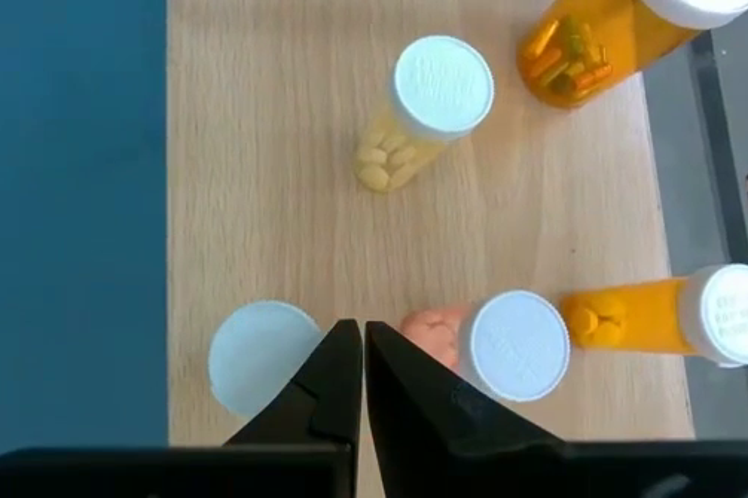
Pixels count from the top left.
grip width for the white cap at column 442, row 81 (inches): 1
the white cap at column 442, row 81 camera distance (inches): 5
